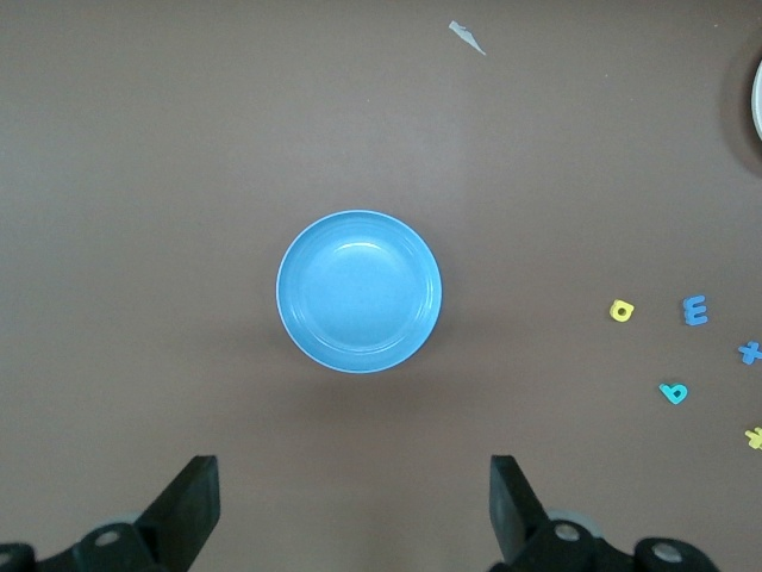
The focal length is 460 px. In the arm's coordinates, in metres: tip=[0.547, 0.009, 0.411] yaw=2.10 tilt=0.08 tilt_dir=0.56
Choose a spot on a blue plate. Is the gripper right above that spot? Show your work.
Blue plate: at (358, 292)
Going straight down, the gripper lands at: (375, 285)
Offset right in the image ≈ -0.020 m
Offset up in the image ≈ -0.008 m
Image right, in the arm's axes = (cos(yaw), sin(yaw)) = (cos(2.10), sin(2.10)) = (-0.505, 0.863)
Image up, in the arm's axes = (-sin(yaw), cos(yaw)) = (-0.863, -0.505)
Move = offset right × image right + offset up × image up = -0.020 × (-0.505, 0.863) + (-0.008) × (-0.863, -0.505) = (0.017, -0.013) m
New position = tip + move = (0.547, 0.009) + (0.017, -0.013) = (0.564, -0.004) m
Distance to move = √(0.017² + (-0.013)²) = 0.021 m
Lined up (within 0.02 m)? 0.021 ≥ 0.02, so no
